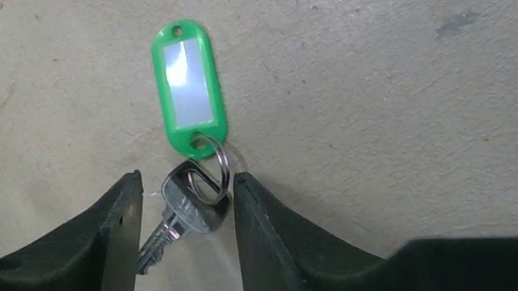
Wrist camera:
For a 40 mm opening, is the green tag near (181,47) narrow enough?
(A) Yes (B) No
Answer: (A) Yes
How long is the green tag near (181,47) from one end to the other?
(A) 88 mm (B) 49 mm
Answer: (B) 49 mm
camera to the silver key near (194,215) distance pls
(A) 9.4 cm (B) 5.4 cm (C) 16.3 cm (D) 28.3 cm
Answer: (C) 16.3 cm
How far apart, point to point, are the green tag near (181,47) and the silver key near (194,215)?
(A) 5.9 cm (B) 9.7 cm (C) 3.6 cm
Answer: (A) 5.9 cm
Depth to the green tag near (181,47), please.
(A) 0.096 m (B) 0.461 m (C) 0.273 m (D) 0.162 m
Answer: (D) 0.162 m
